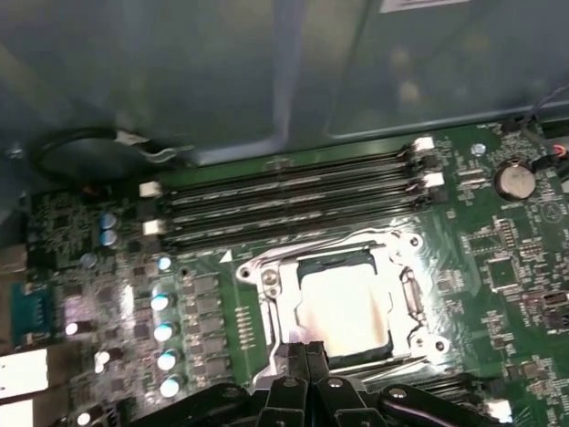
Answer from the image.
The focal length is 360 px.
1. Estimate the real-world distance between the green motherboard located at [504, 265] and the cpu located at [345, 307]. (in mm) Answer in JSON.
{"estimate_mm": 96}
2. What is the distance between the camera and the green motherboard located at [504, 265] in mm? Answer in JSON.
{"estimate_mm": 201}
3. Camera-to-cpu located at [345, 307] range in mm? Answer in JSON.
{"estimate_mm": 186}
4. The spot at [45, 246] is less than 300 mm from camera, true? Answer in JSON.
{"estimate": true}
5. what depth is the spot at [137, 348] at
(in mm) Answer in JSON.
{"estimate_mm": 186}
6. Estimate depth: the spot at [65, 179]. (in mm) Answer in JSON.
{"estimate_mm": 173}
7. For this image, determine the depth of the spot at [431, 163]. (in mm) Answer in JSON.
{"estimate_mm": 194}
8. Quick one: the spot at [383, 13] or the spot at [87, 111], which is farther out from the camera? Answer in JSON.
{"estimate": "spot at [87, 111]"}
